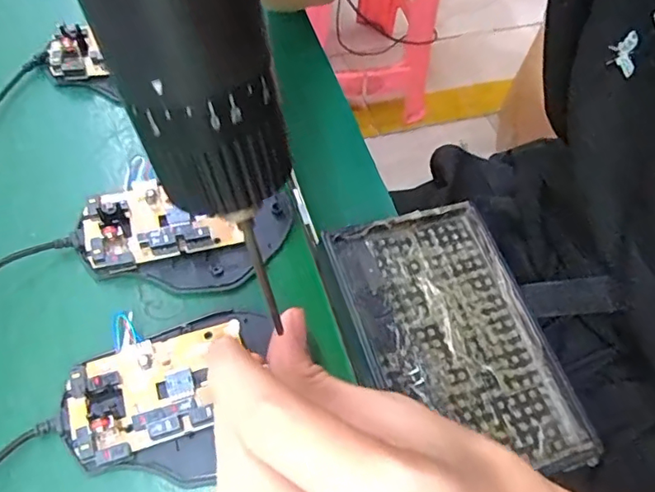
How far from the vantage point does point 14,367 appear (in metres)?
0.259

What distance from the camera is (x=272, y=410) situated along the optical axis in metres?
0.138

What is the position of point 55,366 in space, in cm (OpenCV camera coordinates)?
(-13.3, 5.9, 26.3)

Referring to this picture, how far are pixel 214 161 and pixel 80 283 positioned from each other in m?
0.190

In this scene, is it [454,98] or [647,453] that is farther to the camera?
[454,98]

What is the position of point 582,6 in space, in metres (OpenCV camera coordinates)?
(0.137, -0.129, 0.288)

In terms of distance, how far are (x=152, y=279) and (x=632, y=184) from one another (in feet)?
0.890

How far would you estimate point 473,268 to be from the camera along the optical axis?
292 millimetres

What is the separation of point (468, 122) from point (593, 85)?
3.563ft

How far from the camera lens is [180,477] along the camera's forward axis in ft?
0.768

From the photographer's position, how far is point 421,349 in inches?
10.42

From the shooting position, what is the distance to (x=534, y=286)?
38.4 cm

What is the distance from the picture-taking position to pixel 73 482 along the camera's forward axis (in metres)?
0.228

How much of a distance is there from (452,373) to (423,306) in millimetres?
36

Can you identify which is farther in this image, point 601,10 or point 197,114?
point 601,10

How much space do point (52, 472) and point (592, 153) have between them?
33.3 centimetres

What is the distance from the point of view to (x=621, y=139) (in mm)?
303

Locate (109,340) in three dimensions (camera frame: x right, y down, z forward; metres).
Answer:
(-0.110, 0.048, 0.270)

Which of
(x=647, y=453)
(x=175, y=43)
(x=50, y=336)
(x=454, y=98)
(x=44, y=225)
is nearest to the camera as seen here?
(x=175, y=43)

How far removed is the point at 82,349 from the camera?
26.7 centimetres

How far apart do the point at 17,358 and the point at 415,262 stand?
0.205 m

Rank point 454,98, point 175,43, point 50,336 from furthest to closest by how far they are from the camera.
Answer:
point 454,98 → point 50,336 → point 175,43

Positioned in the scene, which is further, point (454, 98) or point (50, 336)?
point (454, 98)
